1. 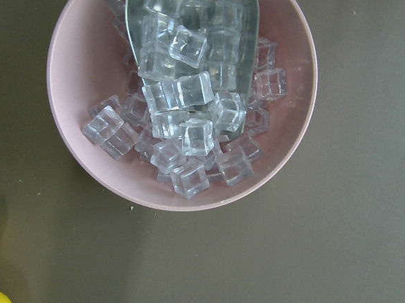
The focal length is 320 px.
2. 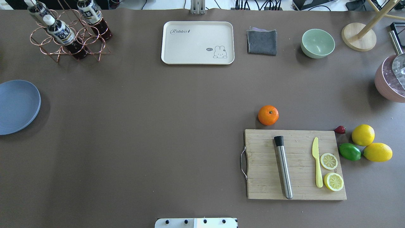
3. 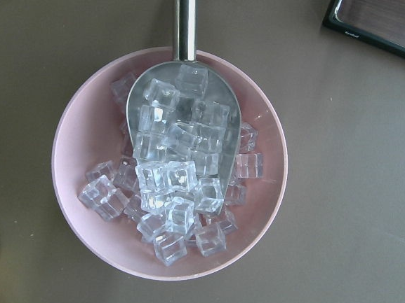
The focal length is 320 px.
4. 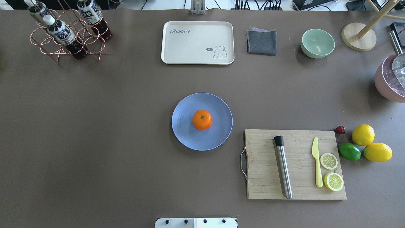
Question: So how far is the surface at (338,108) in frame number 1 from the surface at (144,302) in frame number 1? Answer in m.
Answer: 0.291m

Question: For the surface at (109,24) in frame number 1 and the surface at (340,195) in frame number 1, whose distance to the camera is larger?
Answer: The surface at (340,195) in frame number 1

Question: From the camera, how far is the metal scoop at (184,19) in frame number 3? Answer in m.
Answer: 0.241m

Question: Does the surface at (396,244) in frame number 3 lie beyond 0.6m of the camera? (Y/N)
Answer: N

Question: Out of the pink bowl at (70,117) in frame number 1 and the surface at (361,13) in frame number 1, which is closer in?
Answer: The pink bowl at (70,117) in frame number 1

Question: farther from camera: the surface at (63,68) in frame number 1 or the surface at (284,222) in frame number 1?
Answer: The surface at (284,222) in frame number 1

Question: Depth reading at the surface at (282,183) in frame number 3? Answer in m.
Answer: 0.280m

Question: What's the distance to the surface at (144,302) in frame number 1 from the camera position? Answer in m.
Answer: 0.351m

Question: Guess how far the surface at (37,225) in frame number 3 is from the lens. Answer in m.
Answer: 0.373m

